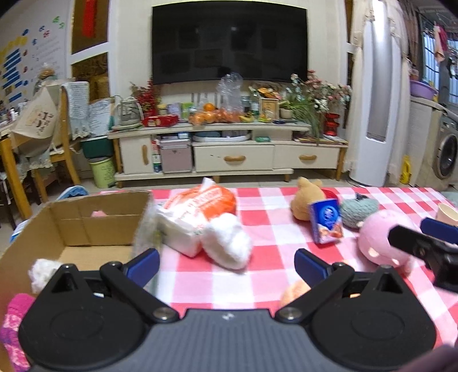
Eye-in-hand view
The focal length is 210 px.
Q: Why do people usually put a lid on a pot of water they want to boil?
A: To trap heat so it boils faster.
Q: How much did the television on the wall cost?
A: Can't tell from the photo.
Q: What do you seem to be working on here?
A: Possibly sorting the soft-looking items on the table into the cardboard box.
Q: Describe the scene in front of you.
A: You are in a bright room with a large black screen above a long white cabinet whose top is crowded with plants, fruit and other items. In front of it is a red and white surface with several soft-looking objects on it, and an open cardboard box stands to the left. Your dark gripper arms are at the bottom of the view, and a front-loading washing machine is at the far right.
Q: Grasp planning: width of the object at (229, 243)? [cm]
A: 6.2
